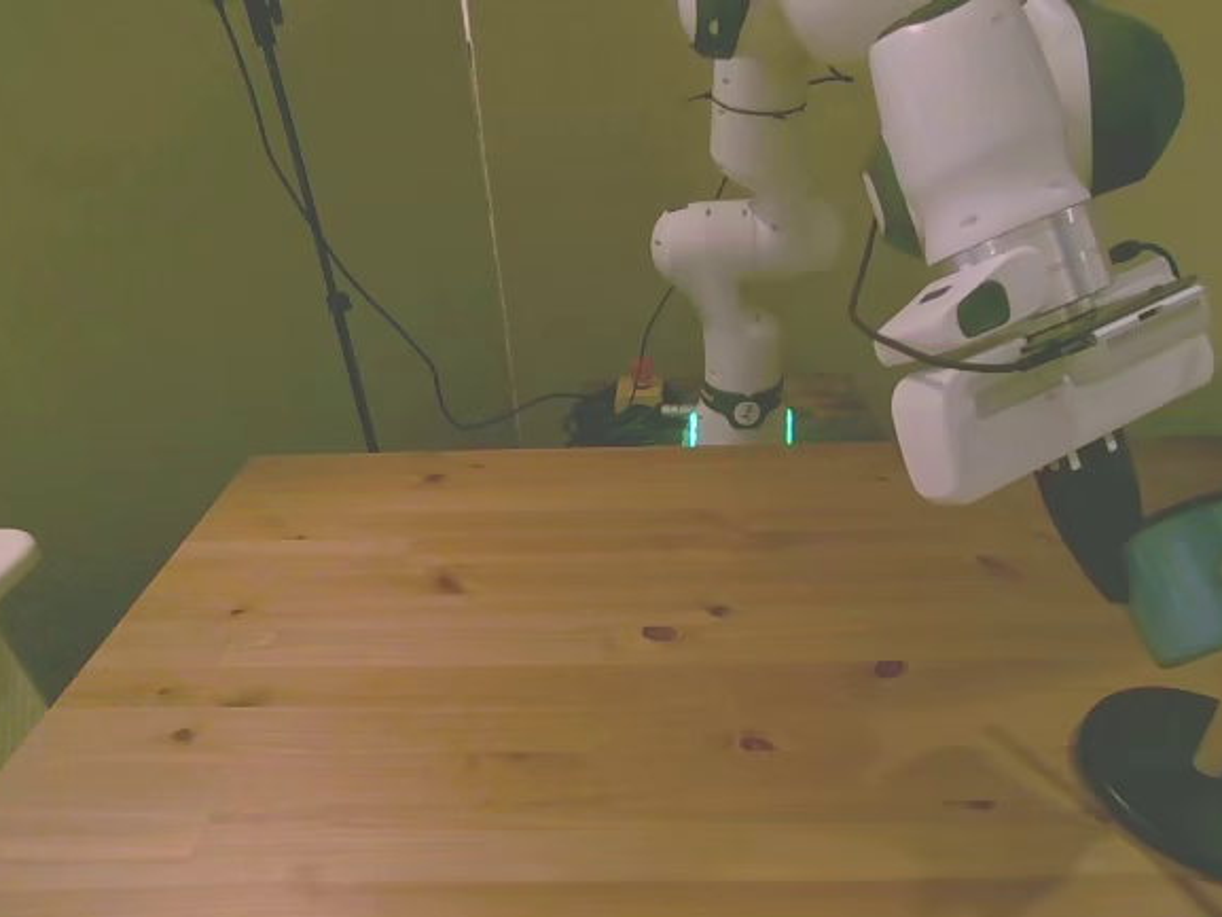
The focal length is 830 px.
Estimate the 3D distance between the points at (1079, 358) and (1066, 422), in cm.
3.7
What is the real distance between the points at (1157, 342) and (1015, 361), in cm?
9.7
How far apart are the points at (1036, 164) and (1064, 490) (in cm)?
17.5
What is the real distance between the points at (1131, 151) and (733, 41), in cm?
43.2
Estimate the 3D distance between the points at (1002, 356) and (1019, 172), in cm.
9.2
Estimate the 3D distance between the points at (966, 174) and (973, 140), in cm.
1.6
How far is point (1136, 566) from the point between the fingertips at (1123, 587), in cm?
1.7
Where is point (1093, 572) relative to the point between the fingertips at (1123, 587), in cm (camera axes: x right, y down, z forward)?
-1.8, -0.9, -0.1
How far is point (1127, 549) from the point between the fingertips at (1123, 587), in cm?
2.5
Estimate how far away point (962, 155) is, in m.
0.424
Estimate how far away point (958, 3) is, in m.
0.415
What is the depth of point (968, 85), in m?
0.415
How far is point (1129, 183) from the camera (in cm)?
50.7
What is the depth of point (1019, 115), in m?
0.413
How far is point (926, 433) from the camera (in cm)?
43.6
